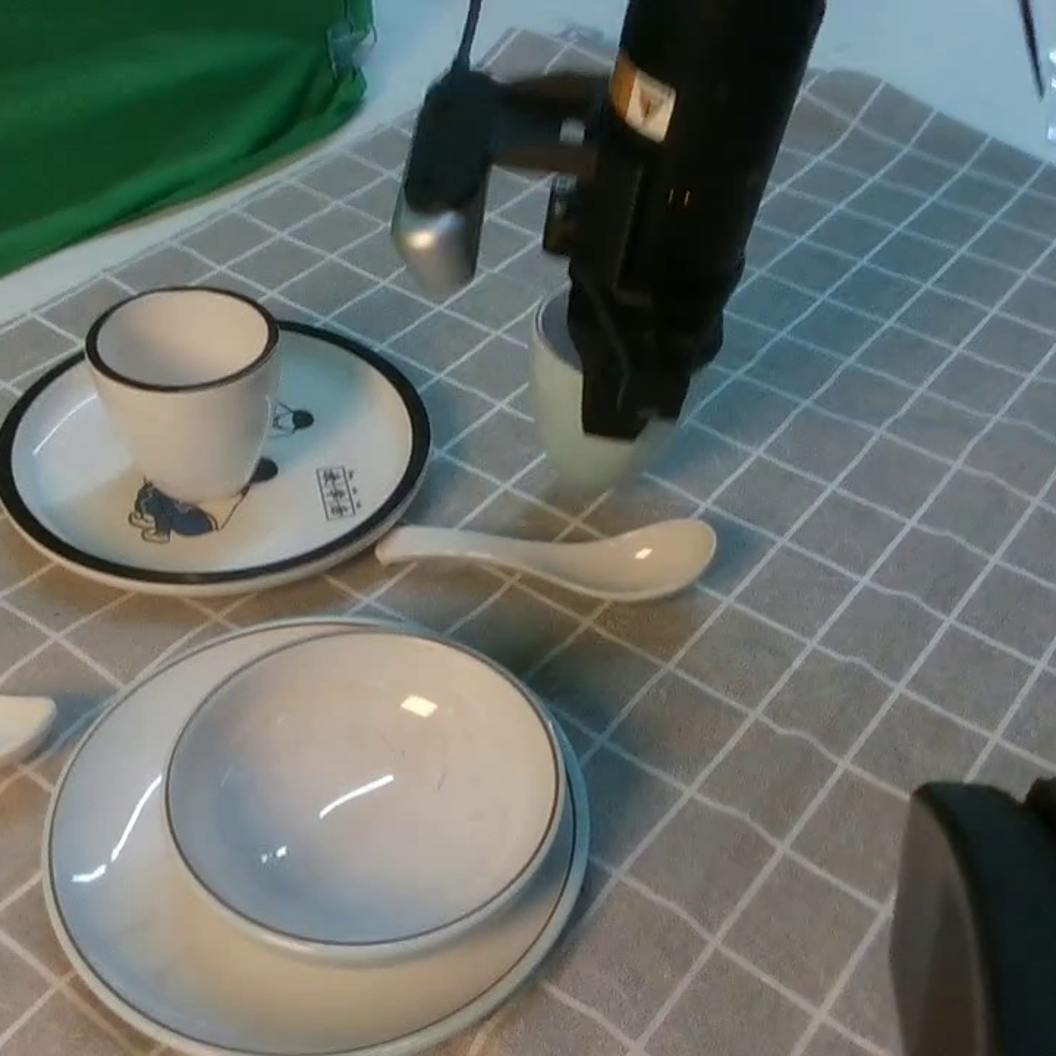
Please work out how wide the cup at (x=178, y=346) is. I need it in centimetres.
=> about 7.0 cm
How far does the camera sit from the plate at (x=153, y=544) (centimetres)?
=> about 56.4 cm
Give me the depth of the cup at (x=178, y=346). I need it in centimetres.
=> about 56.3 cm
